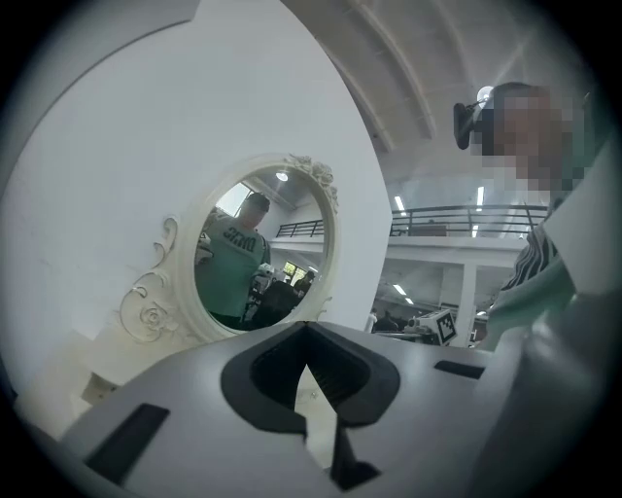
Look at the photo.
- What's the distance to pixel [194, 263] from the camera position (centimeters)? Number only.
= 29.6
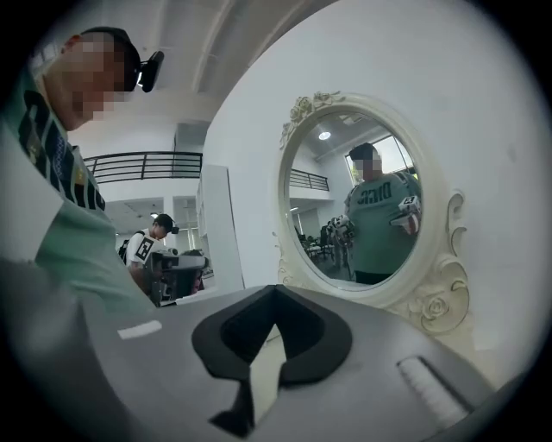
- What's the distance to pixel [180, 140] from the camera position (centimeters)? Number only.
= 344.1
